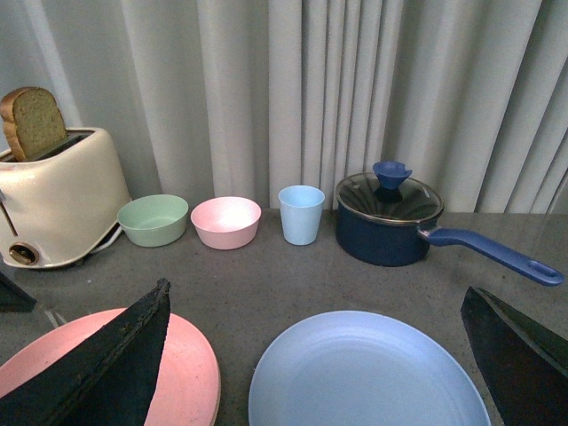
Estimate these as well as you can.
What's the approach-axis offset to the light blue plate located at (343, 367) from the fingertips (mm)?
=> 180 millimetres
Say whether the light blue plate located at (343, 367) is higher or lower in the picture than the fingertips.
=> lower
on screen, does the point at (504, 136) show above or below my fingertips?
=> above
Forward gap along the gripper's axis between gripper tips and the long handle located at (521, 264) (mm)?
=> 255 millimetres
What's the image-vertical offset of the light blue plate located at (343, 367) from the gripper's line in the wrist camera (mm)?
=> down: 272 millimetres
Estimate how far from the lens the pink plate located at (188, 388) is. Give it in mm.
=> 359 millimetres
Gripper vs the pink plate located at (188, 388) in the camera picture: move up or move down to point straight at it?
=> down
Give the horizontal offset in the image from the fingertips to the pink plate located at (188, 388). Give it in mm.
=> left: 106 millimetres
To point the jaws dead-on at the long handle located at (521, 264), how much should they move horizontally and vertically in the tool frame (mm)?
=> right: 271 millimetres, down: 185 millimetres
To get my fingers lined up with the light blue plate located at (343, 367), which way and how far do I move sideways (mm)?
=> right: 58 millimetres
